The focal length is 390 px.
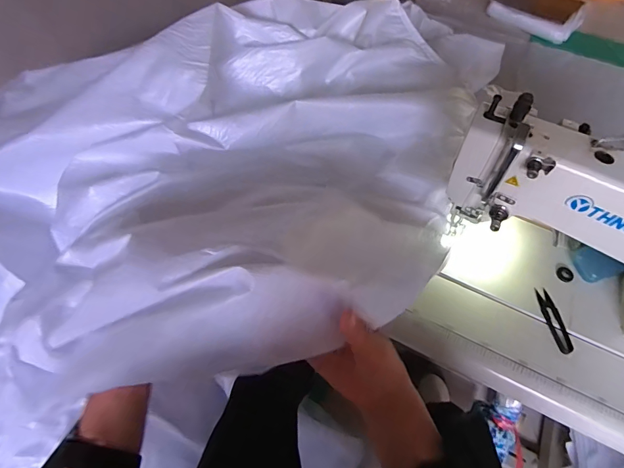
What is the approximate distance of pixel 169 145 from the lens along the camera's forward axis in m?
0.64

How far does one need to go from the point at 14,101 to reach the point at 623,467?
1.48 meters

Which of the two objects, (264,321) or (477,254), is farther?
(477,254)

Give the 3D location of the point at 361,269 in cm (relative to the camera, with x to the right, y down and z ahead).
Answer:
(4.8, 3.4, 37.4)

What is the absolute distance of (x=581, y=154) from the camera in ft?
1.40

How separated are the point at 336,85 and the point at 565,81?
218.0cm

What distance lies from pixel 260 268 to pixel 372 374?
0.15 metres

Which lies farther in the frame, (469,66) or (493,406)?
(469,66)

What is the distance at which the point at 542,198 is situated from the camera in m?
0.46

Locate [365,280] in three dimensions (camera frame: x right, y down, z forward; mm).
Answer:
(51, 43, 365)

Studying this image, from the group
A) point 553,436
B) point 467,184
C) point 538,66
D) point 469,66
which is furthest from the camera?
point 538,66

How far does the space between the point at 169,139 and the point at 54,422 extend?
0.41 meters

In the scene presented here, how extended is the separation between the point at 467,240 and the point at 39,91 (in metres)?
0.95

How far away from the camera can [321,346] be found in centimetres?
38.0

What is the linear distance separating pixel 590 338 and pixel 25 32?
60.89 inches

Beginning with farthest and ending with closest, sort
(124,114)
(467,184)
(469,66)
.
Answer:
(469,66), (124,114), (467,184)

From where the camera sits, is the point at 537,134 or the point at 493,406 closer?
the point at 537,134

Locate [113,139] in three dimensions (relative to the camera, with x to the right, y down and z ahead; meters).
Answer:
(-0.343, -0.165, 0.695)

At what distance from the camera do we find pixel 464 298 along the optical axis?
0.55 metres

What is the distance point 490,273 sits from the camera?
1.971 ft

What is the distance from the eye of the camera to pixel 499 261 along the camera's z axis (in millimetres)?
612

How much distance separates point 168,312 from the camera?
364mm

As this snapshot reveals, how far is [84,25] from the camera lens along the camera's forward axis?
1.35 metres
